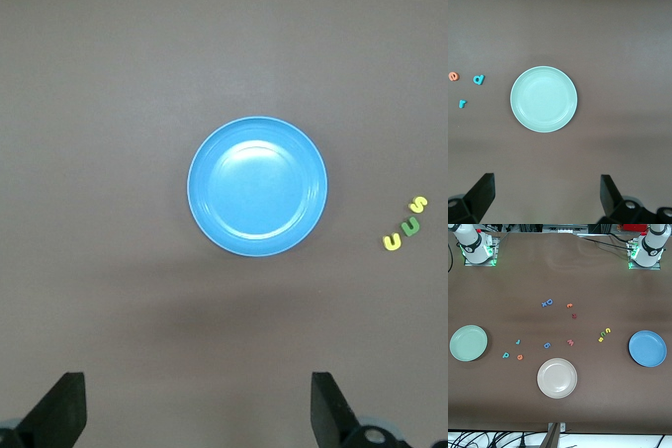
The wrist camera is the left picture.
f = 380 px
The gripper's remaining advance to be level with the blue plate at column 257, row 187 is 40.5 cm.
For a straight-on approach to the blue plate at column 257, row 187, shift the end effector 5.9 cm right and 9.8 cm up.
